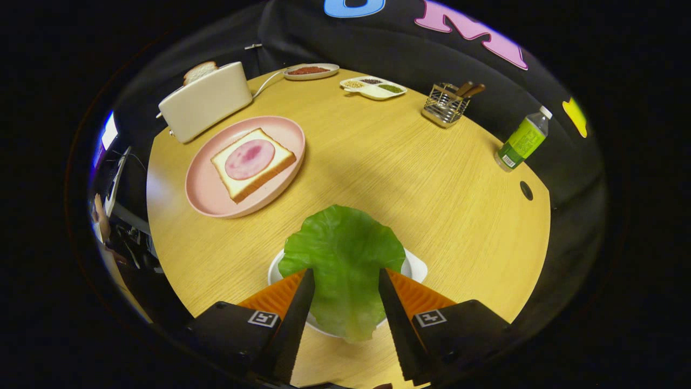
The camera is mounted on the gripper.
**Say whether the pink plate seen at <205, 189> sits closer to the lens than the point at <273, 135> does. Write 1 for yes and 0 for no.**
1

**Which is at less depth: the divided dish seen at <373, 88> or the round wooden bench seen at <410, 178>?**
The round wooden bench

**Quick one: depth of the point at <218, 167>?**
About 21.9 centimetres

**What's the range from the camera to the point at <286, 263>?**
About 15.0 centimetres

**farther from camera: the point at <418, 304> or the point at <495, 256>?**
The point at <495, 256>

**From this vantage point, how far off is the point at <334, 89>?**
About 39.2 centimetres

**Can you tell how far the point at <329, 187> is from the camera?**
About 23.7 centimetres

